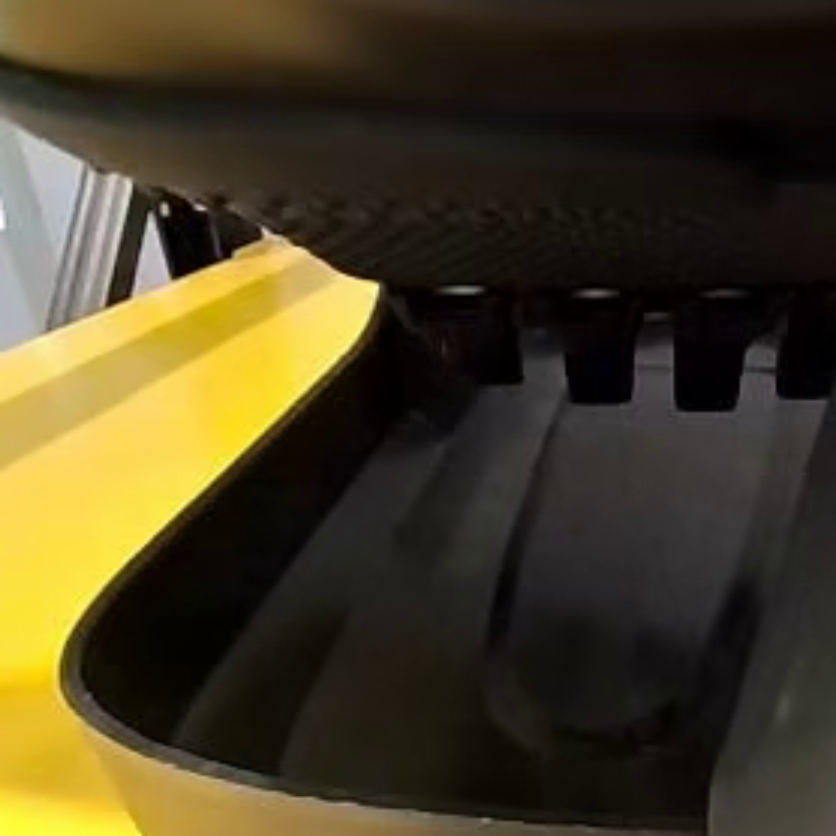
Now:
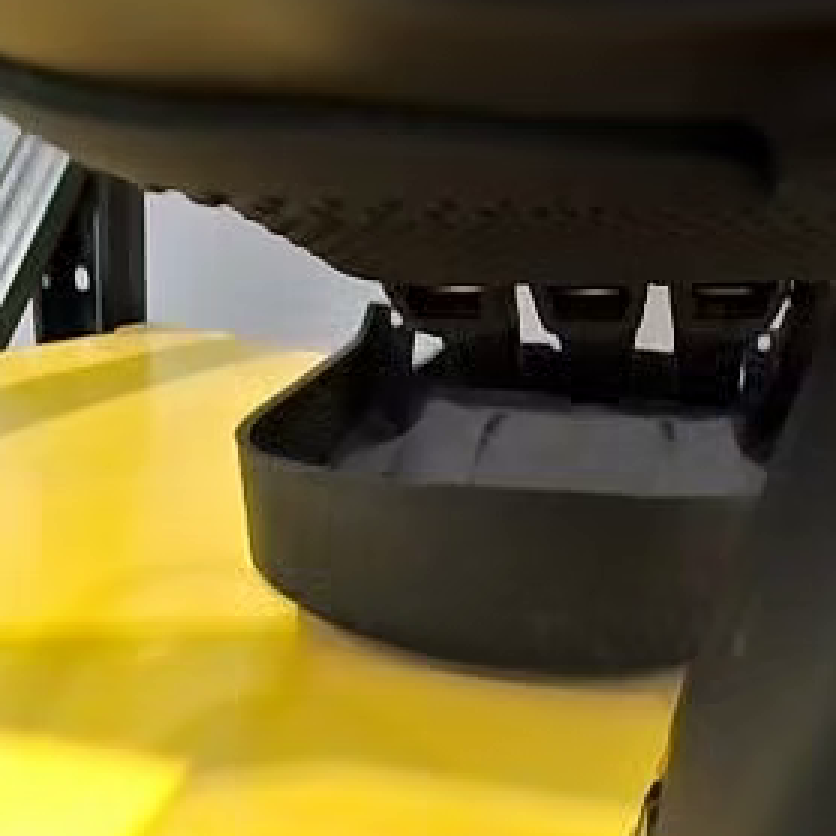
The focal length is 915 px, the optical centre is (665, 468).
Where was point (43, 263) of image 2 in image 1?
[150, 201]
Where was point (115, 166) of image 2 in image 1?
on the gripper
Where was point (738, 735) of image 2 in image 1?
on the gripper
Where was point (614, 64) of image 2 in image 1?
on the gripper
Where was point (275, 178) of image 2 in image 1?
on the gripper
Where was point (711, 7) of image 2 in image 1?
on the gripper
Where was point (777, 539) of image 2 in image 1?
on the gripper
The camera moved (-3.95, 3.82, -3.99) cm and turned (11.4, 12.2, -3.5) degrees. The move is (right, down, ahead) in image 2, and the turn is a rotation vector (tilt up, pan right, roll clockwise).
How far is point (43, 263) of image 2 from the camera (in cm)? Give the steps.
In image 1: (150, 201)
Lens distortion: small
With the camera's turn undone = (150, 201) rotated by (-11.4, -12.2, 3.5) degrees = (-99, 324)
Disparity in x = -99 - 43 = -142 px
Pixels from centre = -99 - 665 = -764 px
Depth = (focal length * move right - pixels from centre * move ahead) / disparity = (915 * (-3.95) - (-764) * (-3.99)) / (-142) = (-3614.25 - 3048.36) / (-142) = -6662.61 / (-142) = 46.9 cm
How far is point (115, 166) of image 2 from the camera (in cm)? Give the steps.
In image 1: it moves with the camera, so can't triangulate
Depth: about 6.3 cm
